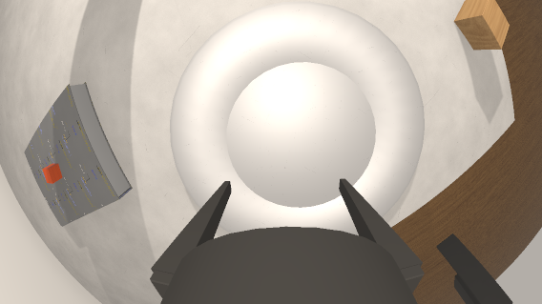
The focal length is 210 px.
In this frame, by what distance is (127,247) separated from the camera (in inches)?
10.10

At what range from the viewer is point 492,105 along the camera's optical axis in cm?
16.9

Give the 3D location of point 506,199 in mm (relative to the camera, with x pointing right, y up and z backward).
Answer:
(2352, -496, -1133)

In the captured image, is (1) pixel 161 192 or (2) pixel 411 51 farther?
(1) pixel 161 192

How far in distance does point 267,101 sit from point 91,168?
0.213 meters

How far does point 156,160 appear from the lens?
0.678ft

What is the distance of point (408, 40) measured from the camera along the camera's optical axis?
0.158m

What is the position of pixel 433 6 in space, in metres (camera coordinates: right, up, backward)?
(0.173, 0.159, -0.141)

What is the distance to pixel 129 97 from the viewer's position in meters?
0.185

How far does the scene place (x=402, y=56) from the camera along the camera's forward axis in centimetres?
15.1

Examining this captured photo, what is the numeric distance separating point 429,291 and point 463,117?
8.419 feet

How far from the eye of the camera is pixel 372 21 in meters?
0.156

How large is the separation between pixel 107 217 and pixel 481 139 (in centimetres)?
54.4

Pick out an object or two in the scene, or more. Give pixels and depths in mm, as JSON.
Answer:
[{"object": "plate", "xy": [297, 117], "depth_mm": 185}, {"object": "book", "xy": [75, 158], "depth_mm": 179}, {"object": "cube", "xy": [479, 24], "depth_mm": 112}]

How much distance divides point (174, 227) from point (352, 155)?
22.3 cm

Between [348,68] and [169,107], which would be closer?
[348,68]

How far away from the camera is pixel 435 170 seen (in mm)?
202
